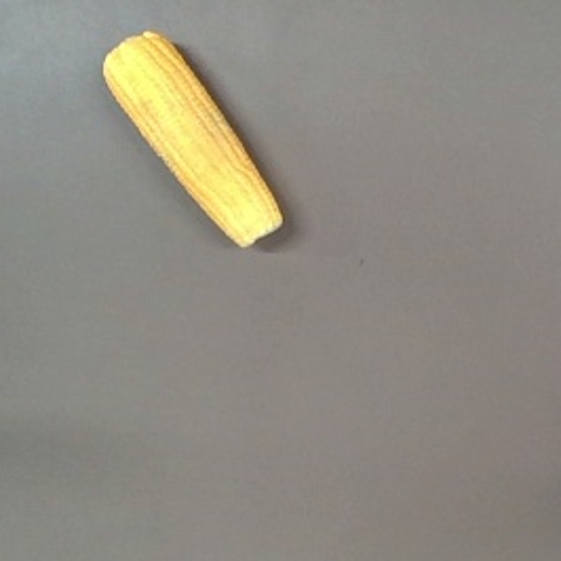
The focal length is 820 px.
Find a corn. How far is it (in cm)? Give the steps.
Location: (163, 95)
Edges: (125, 43), (261, 236)
Size in the image = √((261 − 125)² + (236 − 43)²) = 236 px
Actual size ≈ 15.1 cm
Distance from the camera = focal length × actual size / size in the image = 820 × 15.1 / 236 = 52.5 cm
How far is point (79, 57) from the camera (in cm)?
56.5
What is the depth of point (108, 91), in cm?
56.9
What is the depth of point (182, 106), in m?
0.53
